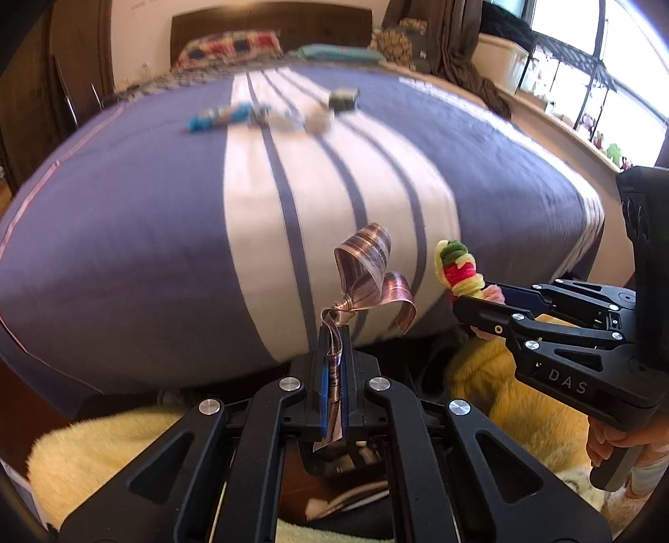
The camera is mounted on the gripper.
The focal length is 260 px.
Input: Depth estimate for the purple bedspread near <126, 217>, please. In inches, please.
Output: The purple bedspread near <126, 217> sits about 6 inches away.
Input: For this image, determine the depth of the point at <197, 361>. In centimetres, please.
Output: It's 23 centimetres away.
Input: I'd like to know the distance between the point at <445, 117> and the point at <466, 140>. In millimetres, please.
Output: It comes to 161 millimetres.
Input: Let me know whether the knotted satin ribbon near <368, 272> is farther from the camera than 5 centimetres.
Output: yes
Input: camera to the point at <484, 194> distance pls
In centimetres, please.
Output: That's 24 centimetres.
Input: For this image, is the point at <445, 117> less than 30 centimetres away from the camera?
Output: no
